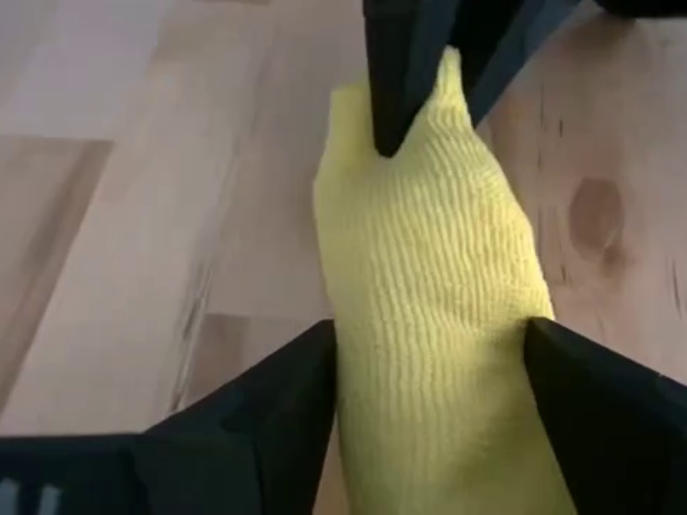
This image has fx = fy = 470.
the yellow towel located at column 435, row 285 fingertip range (inches) = 0.7
